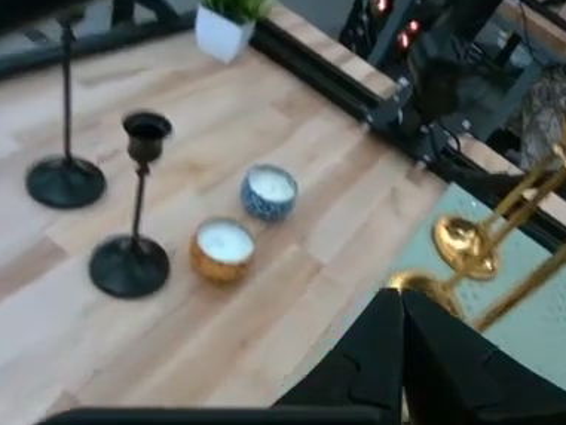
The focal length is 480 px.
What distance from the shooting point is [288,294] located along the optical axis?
52.2 centimetres

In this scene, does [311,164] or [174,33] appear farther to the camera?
[174,33]

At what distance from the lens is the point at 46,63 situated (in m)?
0.647

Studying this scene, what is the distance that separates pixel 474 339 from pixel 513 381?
0.050 ft

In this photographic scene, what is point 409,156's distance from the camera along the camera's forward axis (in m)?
0.798

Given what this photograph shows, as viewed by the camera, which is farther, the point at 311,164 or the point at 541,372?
the point at 311,164

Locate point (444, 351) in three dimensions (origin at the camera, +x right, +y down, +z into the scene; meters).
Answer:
(0.025, 0.021, 0.071)

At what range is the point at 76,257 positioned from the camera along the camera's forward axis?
1.563 feet

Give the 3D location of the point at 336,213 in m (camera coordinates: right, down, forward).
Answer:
(0.072, 0.001, 0.638)

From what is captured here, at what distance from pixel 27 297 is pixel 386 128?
0.565 m

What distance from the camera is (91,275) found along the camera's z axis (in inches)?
18.15

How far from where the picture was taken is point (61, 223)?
49.7 cm

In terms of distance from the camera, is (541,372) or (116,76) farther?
(116,76)

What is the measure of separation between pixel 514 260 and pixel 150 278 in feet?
1.143

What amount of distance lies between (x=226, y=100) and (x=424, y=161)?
1.057 feet

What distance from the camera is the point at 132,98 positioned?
0.663 metres

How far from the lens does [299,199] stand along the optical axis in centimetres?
63.3
